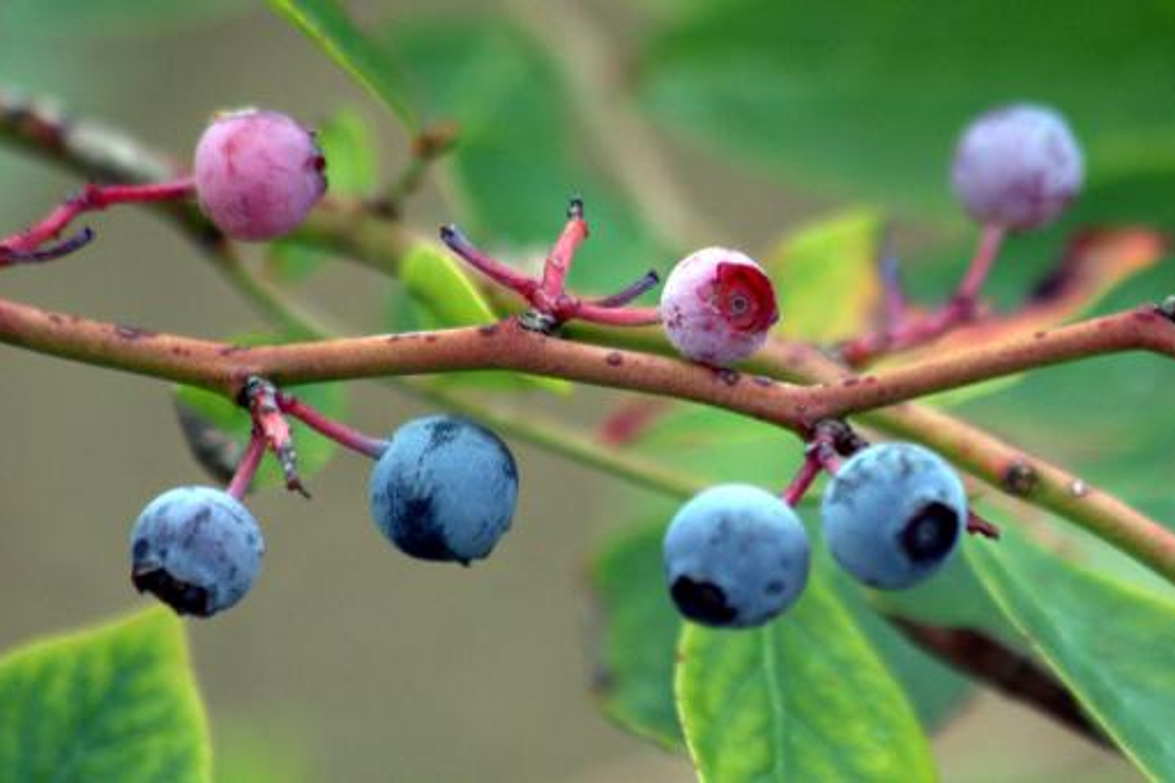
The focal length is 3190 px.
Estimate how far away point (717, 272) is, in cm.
22.9
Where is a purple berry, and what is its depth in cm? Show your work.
Location: (736, 558)
Opposite edges: (673, 602), (796, 517)
Size in pixels = √((796 - 673)² + (602 - 517)²) = 150 px
Physical size ≈ 1.0 cm
Distance from the camera = focal length · physical size / size in pixels = 3190 · 1.0 / 150 = 21.3 cm
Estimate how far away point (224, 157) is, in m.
0.243
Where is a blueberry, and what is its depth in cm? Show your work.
Location: (443, 489)
Opposite edges: (372, 475), (514, 503)
Size in pixels = √((514 - 372)² + (503 - 475)²) = 145 px
Physical size ≈ 1.0 cm
Distance from the camera = focal length · physical size / size in pixels = 3190 · 1.0 / 145 = 22.0 cm
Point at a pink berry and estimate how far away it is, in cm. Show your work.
Location: (256, 173)
Opposite edges: (243, 109), (273, 238)
Size in pixels = √((273 - 243)² + (238 - 109)²) = 132 px
Physical size ≈ 1.0 cm
Distance from the camera = focal length · physical size / size in pixels = 3190 · 1.0 / 132 = 24.2 cm
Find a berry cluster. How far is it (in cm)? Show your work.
Location: (772, 542)
Opposite edges: (666, 576), (964, 493)
Size in pixels = √((964 - 666)² + (576 - 493)²) = 309 px
Physical size ≈ 2.2 cm
Distance from the camera = focal length · physical size / size in pixels = 3190 · 2.2 / 309 = 22.7 cm
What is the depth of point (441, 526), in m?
0.228
